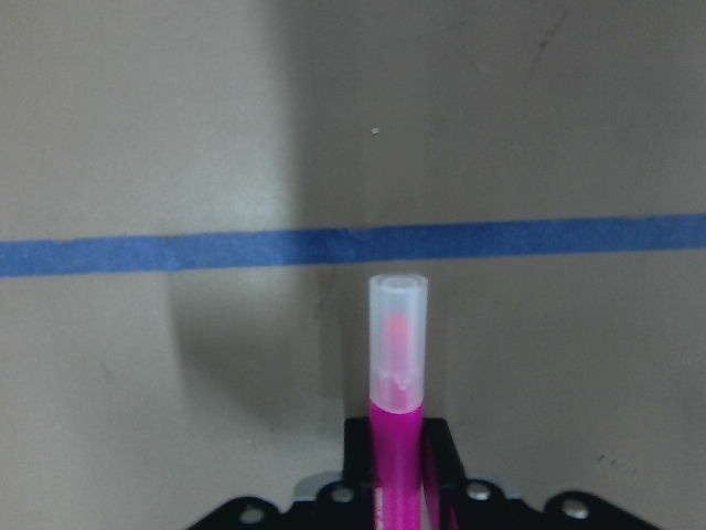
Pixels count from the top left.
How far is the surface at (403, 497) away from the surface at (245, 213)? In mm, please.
80 mm
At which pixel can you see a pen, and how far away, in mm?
(396, 381), 140 mm
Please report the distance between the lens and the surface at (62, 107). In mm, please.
128 mm
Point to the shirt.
I don't see any shirt in this image.
